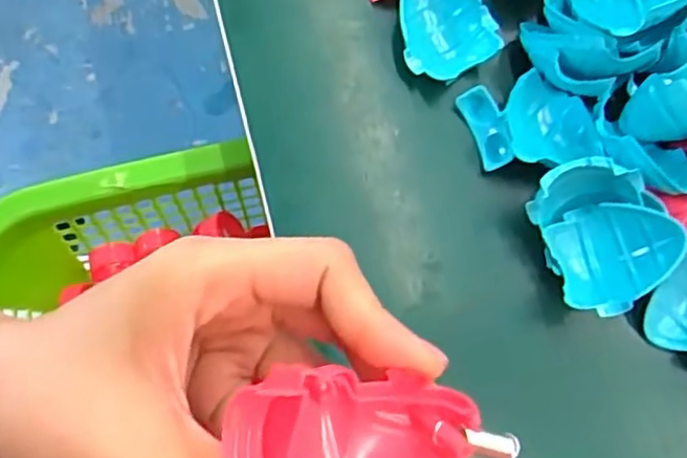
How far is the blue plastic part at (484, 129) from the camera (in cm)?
28.0
